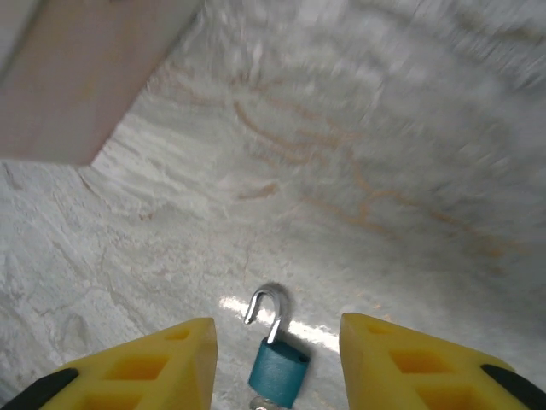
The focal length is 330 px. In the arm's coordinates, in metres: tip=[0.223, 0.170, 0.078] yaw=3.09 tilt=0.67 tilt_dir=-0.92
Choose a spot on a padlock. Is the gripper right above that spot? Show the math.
Padlock: at (278, 374)
Going straight down, the gripper lands at: (342, 289)
Gap right in the image ≈ -0.028 m
Gap up in the image ≈ -0.038 m
Image right, in the arm's axes = (cos(yaw), sin(yaw)) = (cos(3.09), sin(3.09)) = (-0.999, 0.052)
Image up, in the arm's axes = (-sin(yaw), cos(yaw)) = (-0.052, -0.999)
Move = gap right · image right + gap up · image up = -0.028 · (-0.999, 0.052) + (-0.038) · (-0.052, -0.999) = (0.030, 0.037) m
Target = tip + move = (0.223, 0.170) + (0.030, 0.037) = (0.253, 0.207) m
Distance to move = √(0.030² + 0.037²) = 0.048 m
Lined up (within 0.02 m)? 0.048 ≥ 0.02, so no
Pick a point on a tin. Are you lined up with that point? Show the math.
Tin: at (85, 68)
Going straight down, the gripper lands at: (342, 289)
Gap right in the image ≈ -0.117 m
Gap up in the image ≈ 0.112 m
Image right, in the arm's axes = (cos(yaw), sin(yaw)) = (cos(3.09), sin(3.09)) = (-0.999, 0.052)
Image up, in the arm's axes = (-sin(yaw), cos(yaw)) = (-0.052, -0.999)
Move = gap right · image right + gap up · image up = -0.117 · (-0.999, 0.052) + 0.112 · (-0.052, -0.999) = (0.111, -0.118) m
Target = tip + move = (0.223, 0.170) + (0.111, -0.118) = (0.334, 0.052) m
Distance to move = √(0.111² + (-0.118)²) = 0.162 m
Lined up (within 0.02 m)? 0.162 ≥ 0.02, so no
